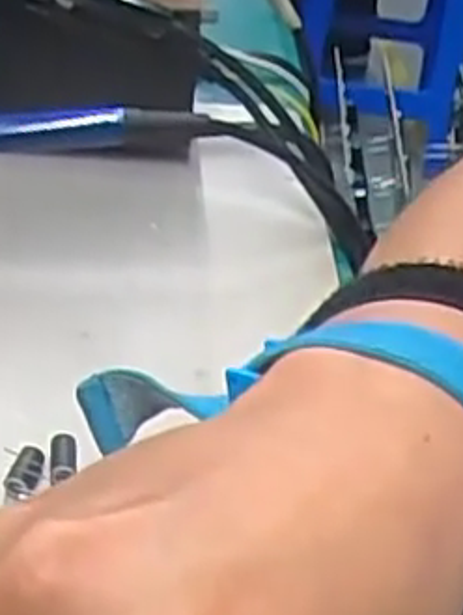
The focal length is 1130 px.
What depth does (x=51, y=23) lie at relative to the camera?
1.578 ft

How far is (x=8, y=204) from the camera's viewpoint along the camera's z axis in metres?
0.499

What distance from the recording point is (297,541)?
178 millimetres

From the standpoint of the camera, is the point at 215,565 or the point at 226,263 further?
the point at 226,263

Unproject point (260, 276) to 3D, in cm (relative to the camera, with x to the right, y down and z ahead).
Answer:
(1.2, -1.2, 48.0)

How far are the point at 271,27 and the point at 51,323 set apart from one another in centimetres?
23.1

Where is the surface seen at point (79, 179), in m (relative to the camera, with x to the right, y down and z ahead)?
(-0.068, -0.056, 0.512)

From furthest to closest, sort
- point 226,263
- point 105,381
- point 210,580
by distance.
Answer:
point 226,263, point 105,381, point 210,580

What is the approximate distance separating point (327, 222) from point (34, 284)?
0.447 feet

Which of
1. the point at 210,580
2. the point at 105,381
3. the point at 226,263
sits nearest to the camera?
the point at 210,580

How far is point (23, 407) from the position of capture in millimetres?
391

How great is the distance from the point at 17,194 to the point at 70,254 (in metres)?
0.051

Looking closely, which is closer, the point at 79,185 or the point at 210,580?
the point at 210,580

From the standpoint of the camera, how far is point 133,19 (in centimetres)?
47.9

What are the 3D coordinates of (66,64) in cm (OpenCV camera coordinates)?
(-7.1, -10.2, 49.7)

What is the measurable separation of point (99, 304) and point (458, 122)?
1.771 feet

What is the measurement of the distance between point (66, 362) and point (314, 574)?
0.821 ft

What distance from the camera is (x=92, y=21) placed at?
47.8 centimetres

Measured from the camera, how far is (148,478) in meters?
0.192

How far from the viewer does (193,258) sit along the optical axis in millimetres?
484

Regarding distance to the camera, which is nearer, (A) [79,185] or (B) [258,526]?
(B) [258,526]

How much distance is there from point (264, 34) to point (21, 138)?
21.5cm

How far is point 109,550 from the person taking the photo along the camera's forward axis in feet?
0.543
